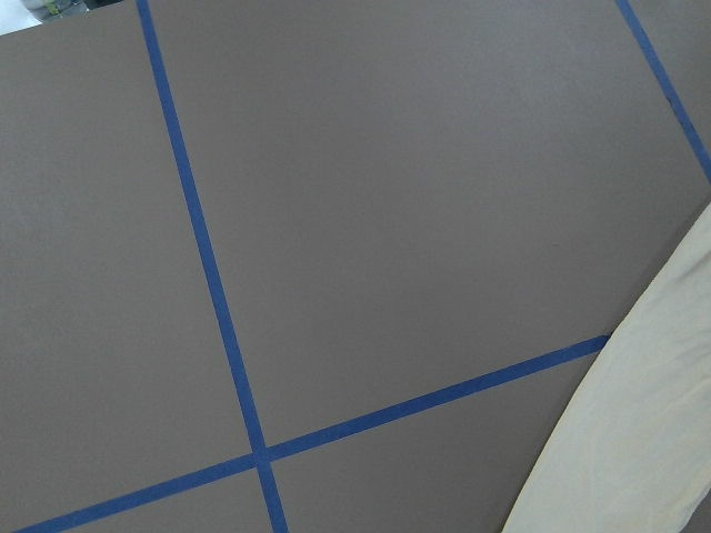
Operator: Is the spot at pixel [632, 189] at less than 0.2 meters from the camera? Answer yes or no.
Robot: no
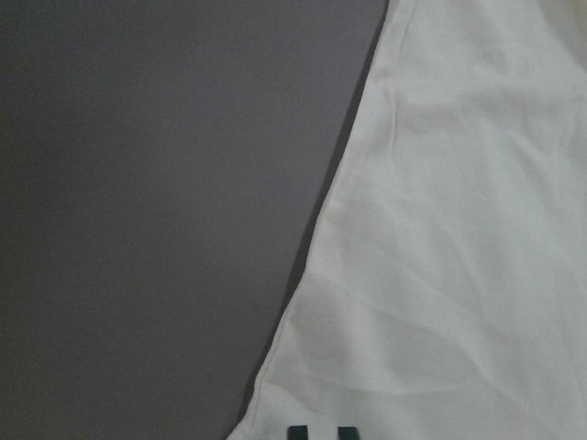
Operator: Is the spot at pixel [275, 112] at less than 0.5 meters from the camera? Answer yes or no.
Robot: yes
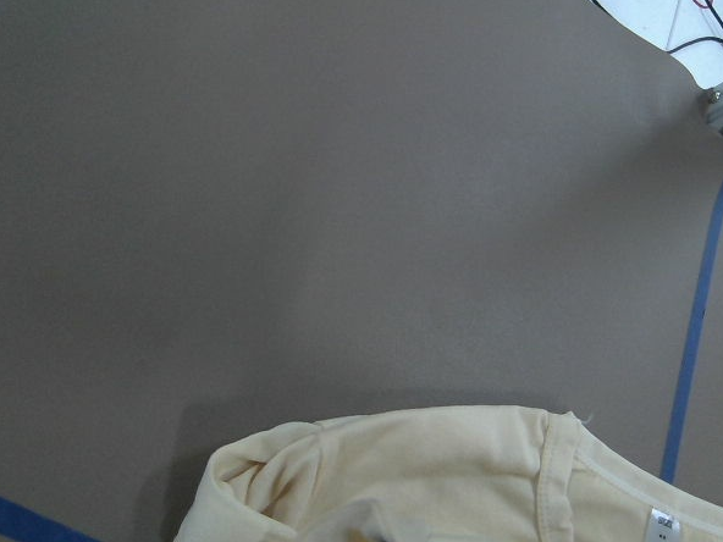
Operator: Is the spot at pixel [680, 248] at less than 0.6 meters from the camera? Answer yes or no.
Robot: yes
